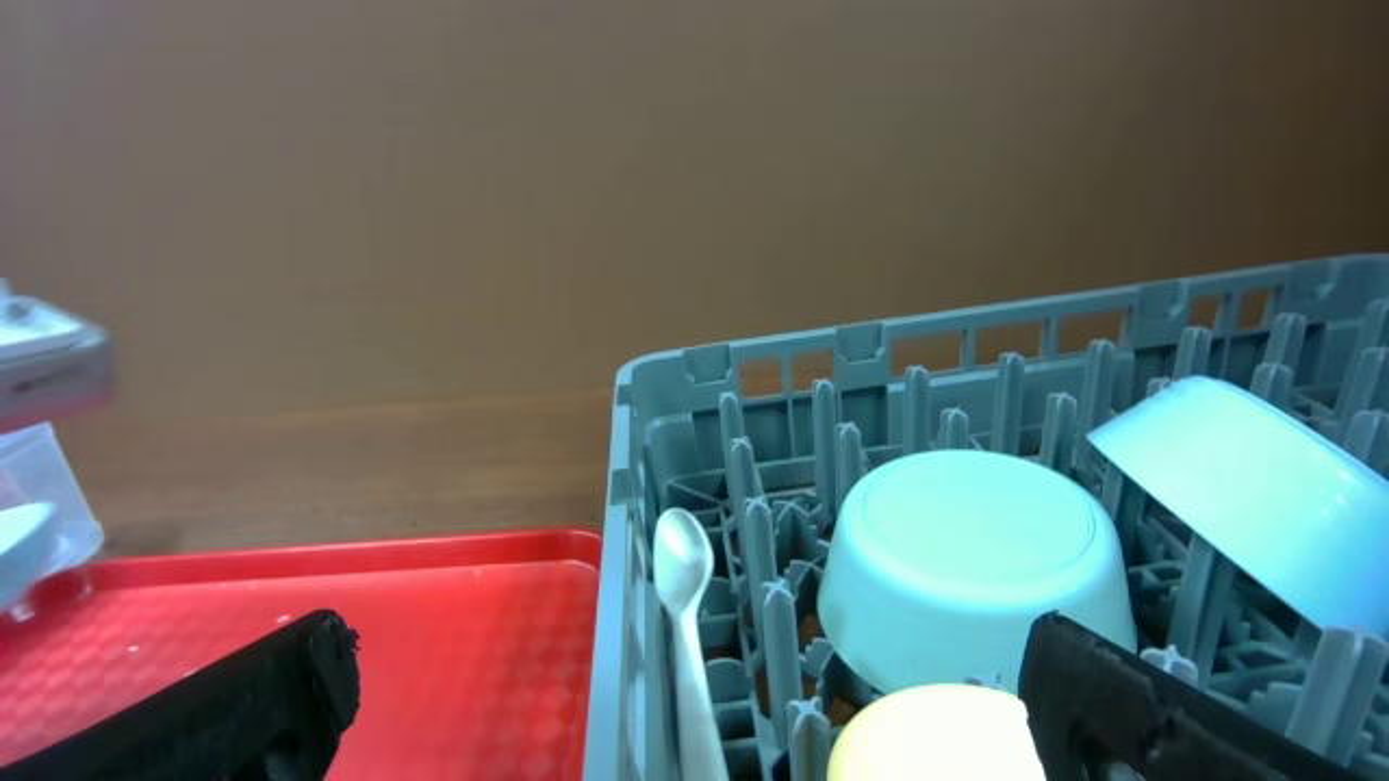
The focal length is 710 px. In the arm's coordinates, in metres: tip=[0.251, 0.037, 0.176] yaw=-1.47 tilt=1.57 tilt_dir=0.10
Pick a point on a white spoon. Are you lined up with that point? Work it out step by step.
White spoon: pixel (684, 630)
Going straight down, the gripper lands: below the picture
Error right in the picture ≈ -0.022 m
Error up in the picture ≈ 0.162 m
Picture right, in the arm's axes = (cos(yaw), sin(yaw)) = (cos(-1.47), sin(-1.47)) = (0.101, -0.995)
Picture up, in the arm's axes = (-sin(yaw), cos(yaw)) = (0.995, 0.101)
Move = error right × picture right + error up × picture up = -0.022 × (0.101, -0.995) + 0.162 × (0.995, 0.101) = (0.159, 0.038) m
Goal = tip + move = (0.251, 0.037) + (0.159, 0.038) = (0.410, 0.075) m
Length of the move = √(0.159² + 0.038²) = 0.163 m
Lined up (within 0.02 m)? 0.163 ≥ 0.02, so no
